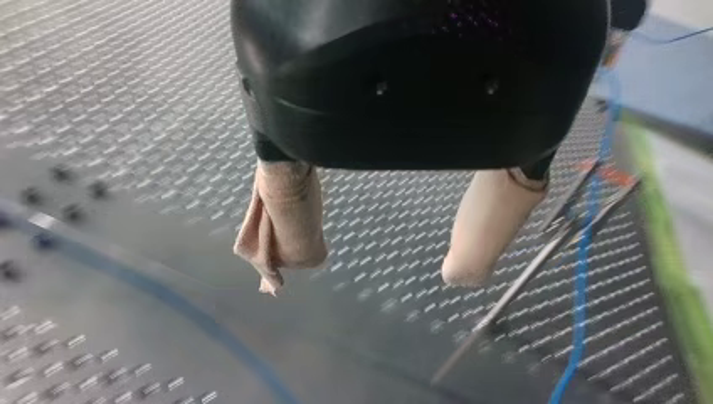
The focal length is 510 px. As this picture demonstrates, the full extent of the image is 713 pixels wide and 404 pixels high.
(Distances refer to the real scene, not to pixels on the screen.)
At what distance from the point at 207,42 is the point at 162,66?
87mm

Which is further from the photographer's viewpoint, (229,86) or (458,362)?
(229,86)

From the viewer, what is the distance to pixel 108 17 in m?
0.553

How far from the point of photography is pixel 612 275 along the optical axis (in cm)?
51.9

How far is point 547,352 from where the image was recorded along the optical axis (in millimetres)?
408

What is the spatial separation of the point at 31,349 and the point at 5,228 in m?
0.094

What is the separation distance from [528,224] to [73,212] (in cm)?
41.5

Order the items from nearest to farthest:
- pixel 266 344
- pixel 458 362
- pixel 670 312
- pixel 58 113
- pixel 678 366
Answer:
1. pixel 266 344
2. pixel 458 362
3. pixel 58 113
4. pixel 678 366
5. pixel 670 312

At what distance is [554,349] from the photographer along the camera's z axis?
1.358 ft

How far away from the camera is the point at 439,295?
0.415 m

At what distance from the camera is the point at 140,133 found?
435 millimetres

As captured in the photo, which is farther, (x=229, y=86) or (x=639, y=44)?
(x=639, y=44)

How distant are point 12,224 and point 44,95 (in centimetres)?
15.4

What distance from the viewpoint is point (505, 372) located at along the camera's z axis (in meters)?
0.379

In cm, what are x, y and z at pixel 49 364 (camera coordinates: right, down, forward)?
(-16.8, 7.9, 27.5)

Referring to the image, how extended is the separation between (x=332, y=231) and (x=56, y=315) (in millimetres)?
205

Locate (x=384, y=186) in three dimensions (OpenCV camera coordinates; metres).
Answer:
(0.021, -0.031, 0.501)

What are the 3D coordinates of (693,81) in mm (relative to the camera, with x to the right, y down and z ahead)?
(662, -272, 1022)

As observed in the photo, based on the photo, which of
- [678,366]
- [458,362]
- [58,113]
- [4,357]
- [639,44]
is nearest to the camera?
[4,357]

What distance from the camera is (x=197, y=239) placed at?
37.3cm

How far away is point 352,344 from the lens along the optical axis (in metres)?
0.352

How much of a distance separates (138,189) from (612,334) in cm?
41.5

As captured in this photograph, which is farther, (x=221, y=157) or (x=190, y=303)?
(x=221, y=157)
